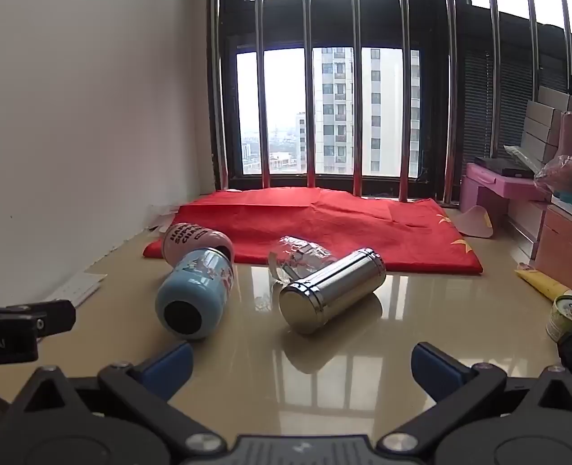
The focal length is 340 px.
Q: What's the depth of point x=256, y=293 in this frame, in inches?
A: ~18.8 inches
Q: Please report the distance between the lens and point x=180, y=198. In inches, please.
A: ~38.2 inches
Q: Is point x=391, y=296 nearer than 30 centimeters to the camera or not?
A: no
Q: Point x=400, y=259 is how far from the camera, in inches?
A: ~21.4 inches
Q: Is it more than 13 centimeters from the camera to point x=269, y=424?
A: yes
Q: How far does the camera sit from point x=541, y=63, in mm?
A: ~680 millimeters
